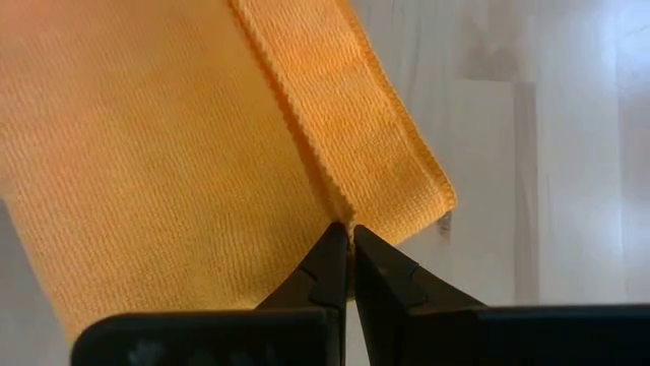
Query: Need the closer of the surface at x=466, y=104 and the surface at x=225, y=207 to the camera.
Result: the surface at x=225, y=207
Query: Work out how far the surface at x=204, y=71 is from the camera's viewpoint. Roughly is fine.
Result: 0.13 metres
Query: The surface at x=466, y=104 and the surface at x=204, y=71: distance? Roughly is fine.
Result: 0.12 metres
Query: Distance of the surface at x=225, y=207 relative to the surface at x=232, y=284? Roughly is fine.
Result: 0.03 metres
Query: What distance separates the surface at x=228, y=187 from the camera? Roughly is fine.
Result: 0.12 metres
